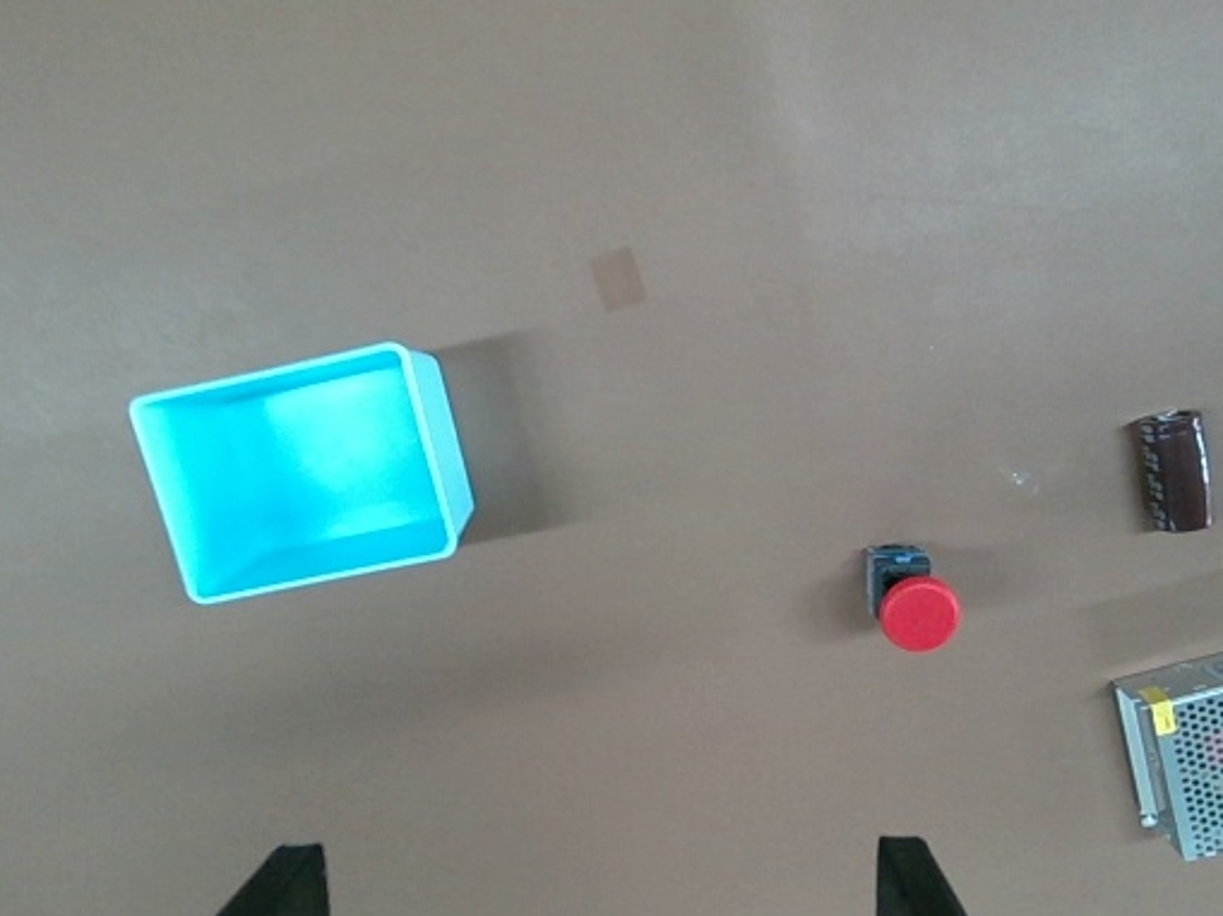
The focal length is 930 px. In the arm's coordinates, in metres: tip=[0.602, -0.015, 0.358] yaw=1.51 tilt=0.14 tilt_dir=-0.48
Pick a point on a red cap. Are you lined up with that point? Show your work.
Red cap: at (923, 609)
Going straight down, the gripper lands at: (685, 480)
Offset right in the picture: about 0.119 m
Offset up in the picture: about -0.052 m
Picture right, in the arm's axes = (cos(yaw), sin(yaw)) = (cos(1.51), sin(1.51)) = (0.061, 0.998)
Picture up, in the arm's axes = (-sin(yaw), cos(yaw)) = (-0.998, 0.061)
Move = offset right * picture right + offset up * picture up = 0.119 * (0.061, 0.998) + (-0.052) * (-0.998, 0.061) = (0.059, 0.116) m
Goal = tip + move = (0.602, -0.015) + (0.059, 0.116) = (0.661, 0.101) m
Distance to move = sqrt(0.059^2 + 0.116^2) = 0.130 m
Lined up (within 0.02 m)? 0.130 >= 0.02, so no
